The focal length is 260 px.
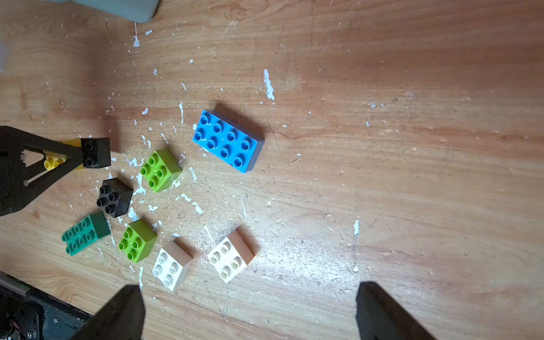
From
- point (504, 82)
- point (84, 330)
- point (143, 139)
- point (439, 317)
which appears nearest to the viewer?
point (84, 330)

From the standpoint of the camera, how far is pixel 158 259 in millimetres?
281

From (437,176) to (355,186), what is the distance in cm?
5.8

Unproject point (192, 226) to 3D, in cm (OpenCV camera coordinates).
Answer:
(-9.0, 5.7, 28.8)

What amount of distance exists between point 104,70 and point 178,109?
124mm

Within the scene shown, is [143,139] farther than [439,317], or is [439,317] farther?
[143,139]

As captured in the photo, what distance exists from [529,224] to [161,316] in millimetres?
356

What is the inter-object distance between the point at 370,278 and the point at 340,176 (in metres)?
0.08

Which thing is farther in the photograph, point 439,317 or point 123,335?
point 439,317

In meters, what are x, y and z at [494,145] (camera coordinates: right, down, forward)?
(0.153, -0.017, 0.195)

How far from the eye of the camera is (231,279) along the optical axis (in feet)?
0.84

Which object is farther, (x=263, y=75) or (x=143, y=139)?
(x=143, y=139)

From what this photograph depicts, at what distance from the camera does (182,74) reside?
10.57 inches

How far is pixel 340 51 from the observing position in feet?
0.71

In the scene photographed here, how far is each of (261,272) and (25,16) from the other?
480mm

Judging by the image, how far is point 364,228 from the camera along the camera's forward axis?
0.23 metres

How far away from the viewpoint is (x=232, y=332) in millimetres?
286

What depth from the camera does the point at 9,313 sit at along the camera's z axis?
418 millimetres

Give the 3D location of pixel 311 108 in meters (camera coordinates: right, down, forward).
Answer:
(0.034, -0.051, 0.230)

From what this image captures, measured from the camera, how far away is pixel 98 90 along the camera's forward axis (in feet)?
1.02

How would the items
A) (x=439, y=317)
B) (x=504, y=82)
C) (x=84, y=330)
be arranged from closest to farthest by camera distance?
(x=84, y=330) < (x=504, y=82) < (x=439, y=317)

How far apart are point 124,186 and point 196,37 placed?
186 millimetres

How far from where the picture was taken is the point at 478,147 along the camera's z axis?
19.8 centimetres
